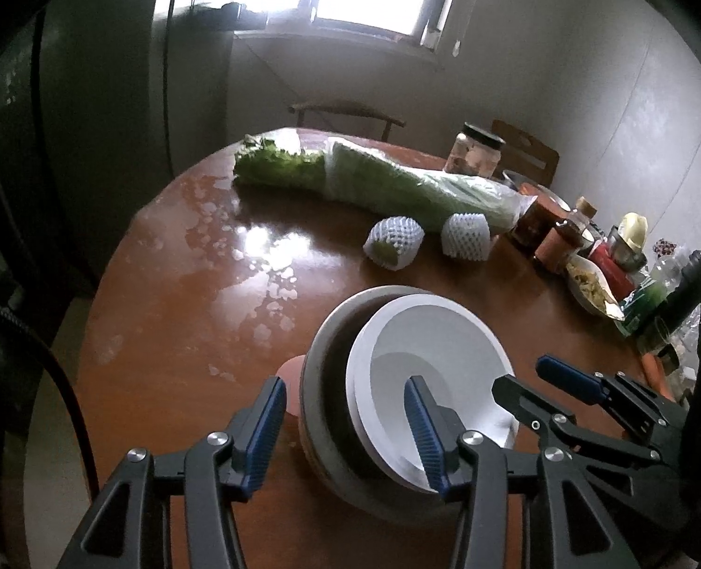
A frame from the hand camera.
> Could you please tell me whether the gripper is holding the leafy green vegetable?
No, it isn't
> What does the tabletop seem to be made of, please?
The tabletop seems to be made of polished, reddish-brown wood.
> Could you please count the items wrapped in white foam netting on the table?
Two items
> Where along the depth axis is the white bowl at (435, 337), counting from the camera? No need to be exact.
about 174 mm
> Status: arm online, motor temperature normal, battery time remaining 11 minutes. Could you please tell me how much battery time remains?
11 minutes
